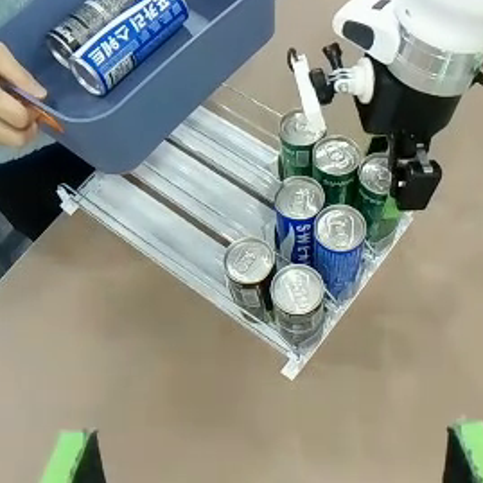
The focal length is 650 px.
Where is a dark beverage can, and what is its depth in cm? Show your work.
Pixel: (250, 259)
Edges: (227, 279), (272, 279)
Size in pixels = 272 - 227 = 45 px
Real size ~ 4.4 cm
Distance = focal length * real size / size in pixels = 650 * 4.4 / 45 = 63.6 cm
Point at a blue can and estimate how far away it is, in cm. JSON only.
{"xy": [131, 38], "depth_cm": 62.4}
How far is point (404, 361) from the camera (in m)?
0.706
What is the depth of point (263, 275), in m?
0.627
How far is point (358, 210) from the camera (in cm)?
70.1
